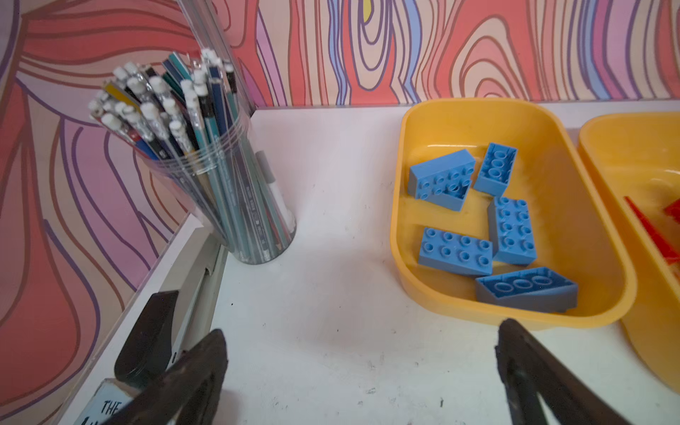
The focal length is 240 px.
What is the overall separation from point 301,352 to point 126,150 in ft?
1.063

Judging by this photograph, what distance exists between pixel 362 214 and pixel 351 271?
72mm

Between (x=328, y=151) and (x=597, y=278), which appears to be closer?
(x=597, y=278)

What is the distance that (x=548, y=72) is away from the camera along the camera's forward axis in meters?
0.378

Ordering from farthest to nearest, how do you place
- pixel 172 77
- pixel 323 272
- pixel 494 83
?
pixel 494 83
pixel 323 272
pixel 172 77

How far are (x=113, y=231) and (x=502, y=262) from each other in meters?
0.454

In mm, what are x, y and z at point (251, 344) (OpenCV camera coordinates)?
(-87, 122, 228)

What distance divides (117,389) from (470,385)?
29.0 cm

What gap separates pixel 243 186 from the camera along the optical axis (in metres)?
0.210

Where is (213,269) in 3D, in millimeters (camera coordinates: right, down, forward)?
(-146, 65, 270)

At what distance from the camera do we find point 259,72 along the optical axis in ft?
1.532

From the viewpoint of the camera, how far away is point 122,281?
31.5 cm

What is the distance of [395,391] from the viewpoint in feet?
0.634

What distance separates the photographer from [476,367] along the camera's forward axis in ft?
0.637

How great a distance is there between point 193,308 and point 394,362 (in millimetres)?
202

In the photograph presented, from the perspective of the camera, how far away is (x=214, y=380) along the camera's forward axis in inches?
3.23

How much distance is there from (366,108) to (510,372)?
41.5cm

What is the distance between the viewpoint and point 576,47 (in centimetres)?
35.1

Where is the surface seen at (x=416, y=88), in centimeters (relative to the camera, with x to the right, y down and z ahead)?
(13.5, -20.4, 43.2)

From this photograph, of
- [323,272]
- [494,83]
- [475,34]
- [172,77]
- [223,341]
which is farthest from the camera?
[494,83]

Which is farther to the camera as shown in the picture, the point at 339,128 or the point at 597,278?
the point at 339,128

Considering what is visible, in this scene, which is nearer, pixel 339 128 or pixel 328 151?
pixel 328 151

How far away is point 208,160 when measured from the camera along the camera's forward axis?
173mm
